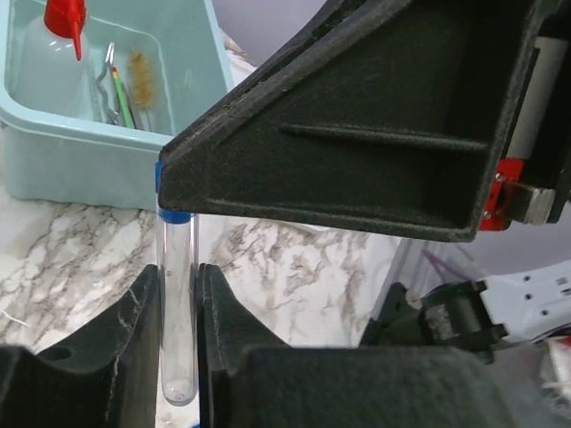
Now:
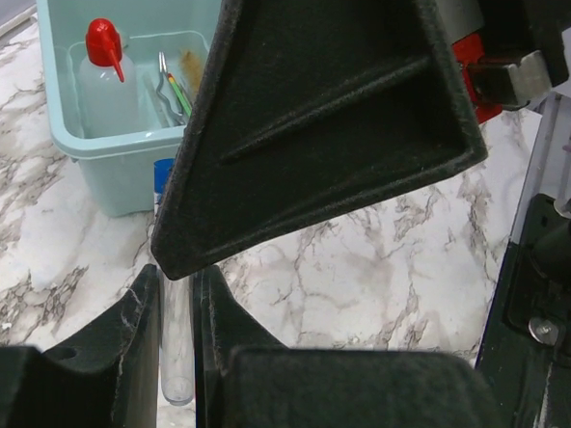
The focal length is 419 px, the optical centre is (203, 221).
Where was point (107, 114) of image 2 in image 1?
[43, 85]
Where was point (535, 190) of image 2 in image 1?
[395, 278]
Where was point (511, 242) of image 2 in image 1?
[371, 318]
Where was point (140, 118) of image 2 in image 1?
[73, 102]
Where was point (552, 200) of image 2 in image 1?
[405, 290]
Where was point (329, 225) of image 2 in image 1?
[232, 265]
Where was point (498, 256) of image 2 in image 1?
[360, 328]
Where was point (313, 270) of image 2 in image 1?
hidden
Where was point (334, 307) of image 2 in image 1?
hidden
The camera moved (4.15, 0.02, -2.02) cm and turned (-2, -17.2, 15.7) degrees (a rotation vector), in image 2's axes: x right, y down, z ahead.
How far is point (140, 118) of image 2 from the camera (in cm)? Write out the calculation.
Same point in image 1: (73, 102)
Lens distortion: small
Without the rotation = (73, 102) rotated by (2, 17.2, -15.7) degrees = (173, 114)
Disparity in x = 173 - 140 = 33 px
Pixels from centre = 173 - 203 = -30 px
Depth = (focal length * move right - pixels from centre * move ahead) / disparity = (419 * 4.15 - (-30) * (-2.02)) / 33 = (1738.85 - 60.6) / 33 = 1678.25 / 33 = 50.9 cm
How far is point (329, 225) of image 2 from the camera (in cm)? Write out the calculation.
Same point in image 1: (232, 265)
Lens distortion: small
Without the rotation = (232, 265) rotated by (2, 17.2, -15.7) degrees = (373, 225)
Disparity in x = 373 - 329 = 44 px
Pixels from centre = 373 - 203 = 170 px
Depth = (focal length * move right - pixels from centre * move ahead) / disparity = (419 * 4.15 - 170 * (-2.02)) / 44 = (1738.85 - (-343.4)) / 44 = 2082.25 / 44 = 47.3 cm
